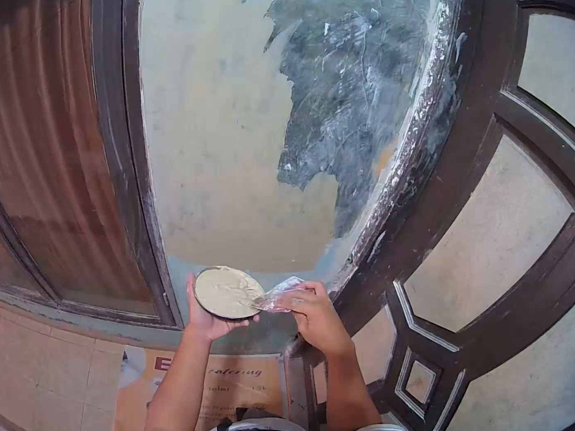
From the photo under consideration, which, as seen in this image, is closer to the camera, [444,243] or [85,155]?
[444,243]

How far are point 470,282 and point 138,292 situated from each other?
1478 mm

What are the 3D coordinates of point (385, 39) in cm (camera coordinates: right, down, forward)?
(20.7, -33.8, 38.0)

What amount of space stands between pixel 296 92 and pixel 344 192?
0.278 m

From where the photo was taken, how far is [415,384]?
487mm

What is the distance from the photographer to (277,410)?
112.8cm

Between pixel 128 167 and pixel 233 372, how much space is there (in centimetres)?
129.8

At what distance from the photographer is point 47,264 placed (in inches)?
34.88

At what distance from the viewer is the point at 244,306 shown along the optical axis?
46.5 centimetres

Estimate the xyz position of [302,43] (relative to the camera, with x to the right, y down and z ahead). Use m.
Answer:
(0.038, -0.308, 0.379)

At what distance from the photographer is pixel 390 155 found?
56.8 centimetres

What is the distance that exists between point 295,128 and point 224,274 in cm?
34.7

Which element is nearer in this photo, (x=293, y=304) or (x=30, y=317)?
(x=293, y=304)

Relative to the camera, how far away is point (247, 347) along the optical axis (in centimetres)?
124.9

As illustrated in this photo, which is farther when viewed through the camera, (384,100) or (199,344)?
(384,100)

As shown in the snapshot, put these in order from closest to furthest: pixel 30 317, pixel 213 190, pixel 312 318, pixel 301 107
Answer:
pixel 312 318, pixel 301 107, pixel 213 190, pixel 30 317

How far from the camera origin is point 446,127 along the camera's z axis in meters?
0.472

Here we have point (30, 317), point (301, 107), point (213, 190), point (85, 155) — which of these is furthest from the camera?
point (30, 317)

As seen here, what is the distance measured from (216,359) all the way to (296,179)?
1234mm

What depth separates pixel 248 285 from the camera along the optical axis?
1.779 ft

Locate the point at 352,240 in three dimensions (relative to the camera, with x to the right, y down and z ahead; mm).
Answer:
(199, 75, 757)

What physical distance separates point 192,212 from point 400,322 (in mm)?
650

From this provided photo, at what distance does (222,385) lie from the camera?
118.0 centimetres
